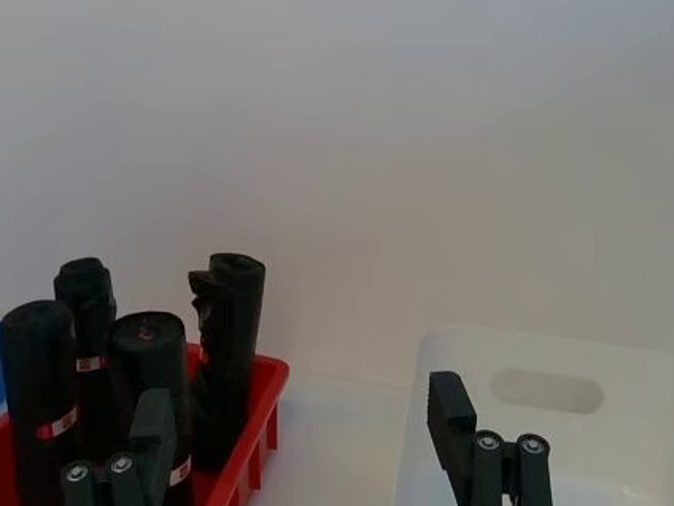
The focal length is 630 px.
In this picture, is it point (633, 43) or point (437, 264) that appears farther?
point (437, 264)

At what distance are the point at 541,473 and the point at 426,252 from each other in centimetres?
41.5

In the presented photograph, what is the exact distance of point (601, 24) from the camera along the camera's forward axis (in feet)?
1.50

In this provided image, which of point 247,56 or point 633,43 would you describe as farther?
point 247,56

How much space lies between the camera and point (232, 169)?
0.56m

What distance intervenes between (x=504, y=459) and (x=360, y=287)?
1.423ft

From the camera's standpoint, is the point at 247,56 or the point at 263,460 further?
the point at 247,56

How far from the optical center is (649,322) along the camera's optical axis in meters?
0.53

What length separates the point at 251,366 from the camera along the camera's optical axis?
47.3 cm

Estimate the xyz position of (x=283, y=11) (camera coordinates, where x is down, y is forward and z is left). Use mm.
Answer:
(-200, 503, 44)

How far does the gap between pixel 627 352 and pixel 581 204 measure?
119 mm

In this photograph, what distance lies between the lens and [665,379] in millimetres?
453

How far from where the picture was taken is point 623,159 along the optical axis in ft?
1.61

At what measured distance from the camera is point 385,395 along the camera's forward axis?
23.40 inches

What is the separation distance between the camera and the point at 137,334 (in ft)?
1.17

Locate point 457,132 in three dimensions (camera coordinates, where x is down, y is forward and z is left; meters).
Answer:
(-0.098, 0.509, -0.096)

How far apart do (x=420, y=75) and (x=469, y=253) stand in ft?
0.51

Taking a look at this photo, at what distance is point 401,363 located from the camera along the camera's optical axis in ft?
1.97

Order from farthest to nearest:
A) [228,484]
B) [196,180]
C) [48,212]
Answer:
[48,212] → [196,180] → [228,484]

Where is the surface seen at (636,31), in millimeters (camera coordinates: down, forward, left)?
(-160, 456, -216)

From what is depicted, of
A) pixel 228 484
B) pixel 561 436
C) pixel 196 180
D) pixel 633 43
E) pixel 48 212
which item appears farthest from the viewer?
pixel 48 212

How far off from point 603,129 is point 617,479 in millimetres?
258

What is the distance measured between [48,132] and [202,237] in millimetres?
186
